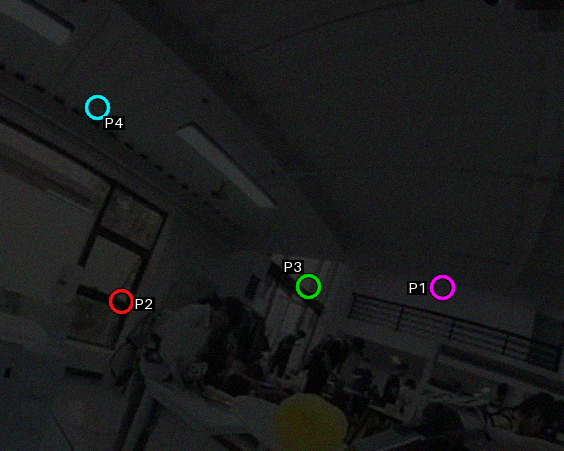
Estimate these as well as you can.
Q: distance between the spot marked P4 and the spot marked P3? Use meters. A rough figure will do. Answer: Around 4.8 metres, point to point.
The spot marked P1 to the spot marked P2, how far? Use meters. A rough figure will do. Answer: Looks like 6.3 metres.
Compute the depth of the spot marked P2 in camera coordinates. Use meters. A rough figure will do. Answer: That's 3.8 metres.
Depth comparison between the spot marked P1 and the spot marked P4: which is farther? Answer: The spot marked P1 sits farther back.
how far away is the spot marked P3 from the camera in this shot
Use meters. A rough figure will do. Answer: I'd say 6.1 metres.
